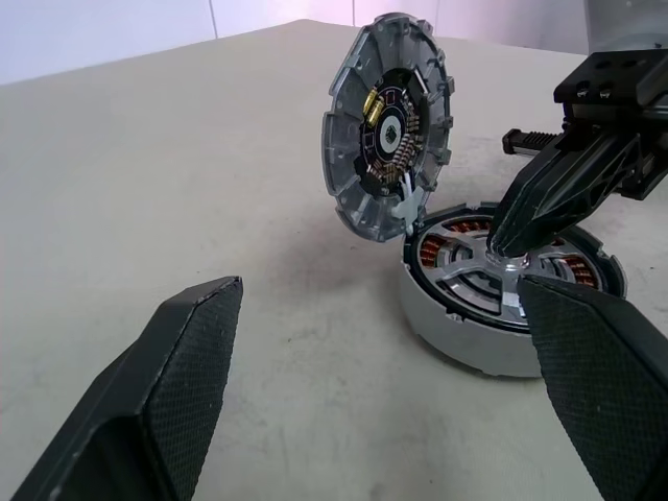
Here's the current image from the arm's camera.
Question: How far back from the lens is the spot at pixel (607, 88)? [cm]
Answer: 16.8 centimeters

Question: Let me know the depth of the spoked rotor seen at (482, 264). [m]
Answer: 0.167 meters

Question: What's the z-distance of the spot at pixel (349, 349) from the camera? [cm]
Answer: 17.2 centimeters

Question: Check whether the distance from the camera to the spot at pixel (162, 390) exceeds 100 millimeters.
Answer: no

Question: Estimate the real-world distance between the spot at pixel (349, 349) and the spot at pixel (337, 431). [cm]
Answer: 3.7 centimeters

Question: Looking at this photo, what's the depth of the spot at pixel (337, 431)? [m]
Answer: 0.143 meters

